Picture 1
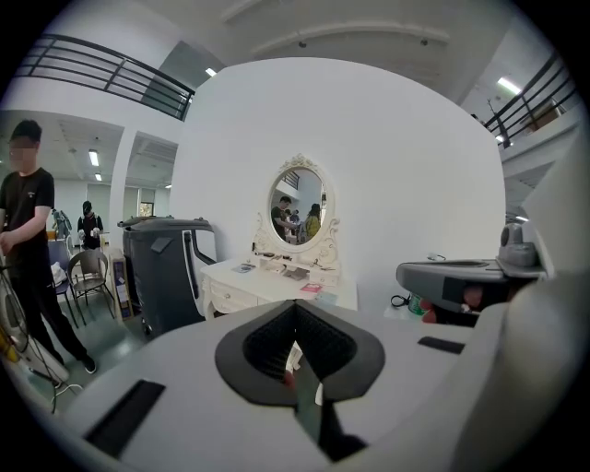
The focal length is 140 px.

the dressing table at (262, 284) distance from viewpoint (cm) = 74.8
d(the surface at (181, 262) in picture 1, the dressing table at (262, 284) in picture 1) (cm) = 63.4
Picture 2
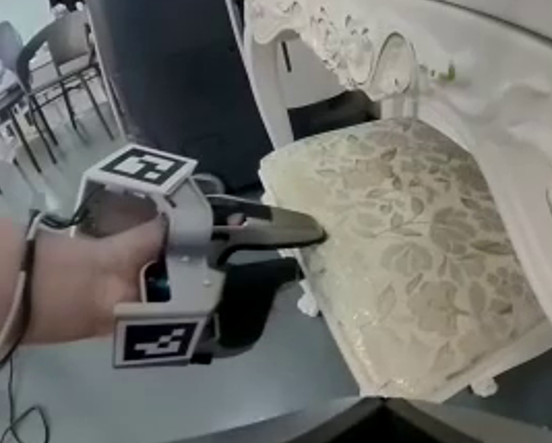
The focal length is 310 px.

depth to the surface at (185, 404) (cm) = 75.0
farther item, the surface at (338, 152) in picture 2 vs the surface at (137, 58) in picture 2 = surface at (137, 58) in picture 2
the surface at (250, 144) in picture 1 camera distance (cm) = 109.3
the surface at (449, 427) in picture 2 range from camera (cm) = 6.8
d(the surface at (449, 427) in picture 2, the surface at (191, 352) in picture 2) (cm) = 18.3
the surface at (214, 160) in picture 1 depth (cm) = 129.2
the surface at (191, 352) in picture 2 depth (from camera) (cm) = 21.4
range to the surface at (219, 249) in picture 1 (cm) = 130.5
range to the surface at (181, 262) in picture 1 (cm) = 82.0
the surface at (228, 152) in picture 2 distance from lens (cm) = 96.9
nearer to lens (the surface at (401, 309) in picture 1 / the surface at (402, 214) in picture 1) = surface at (401, 309) in picture 1
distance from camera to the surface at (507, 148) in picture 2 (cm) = 10.1
